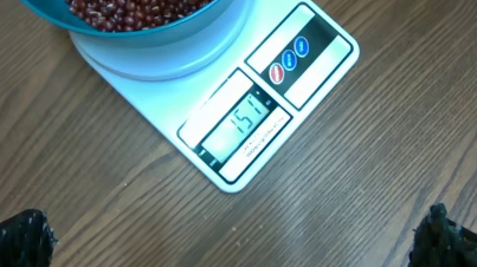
Query: Project the fingertip-to-scale at (x=227, y=88) vector onto the approach axis: how long is it? (Unit: m) Round it.
Result: 0.19 m
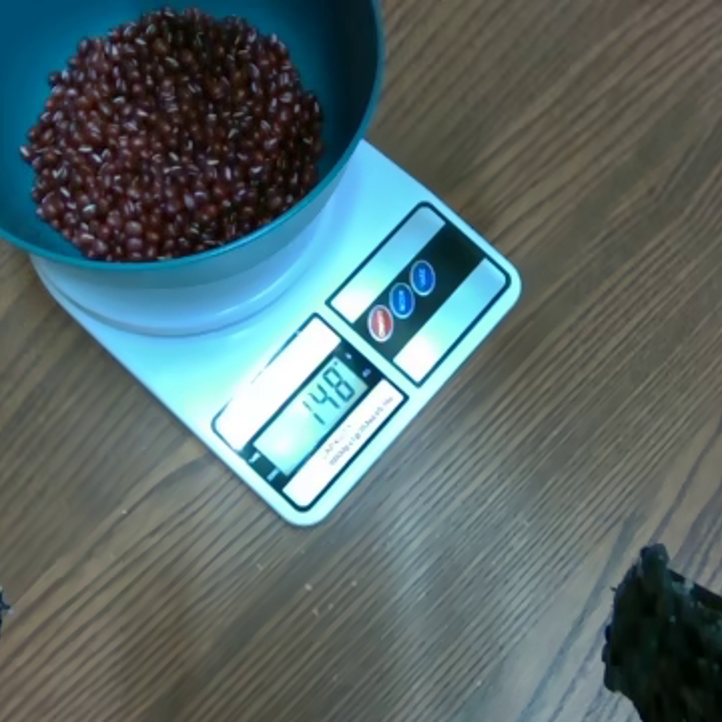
Query: Project the fingertip-to-scale at (x=297, y=353) vector onto the approach axis: how long is it? (Unit: m) Round it.
Result: 0.18 m
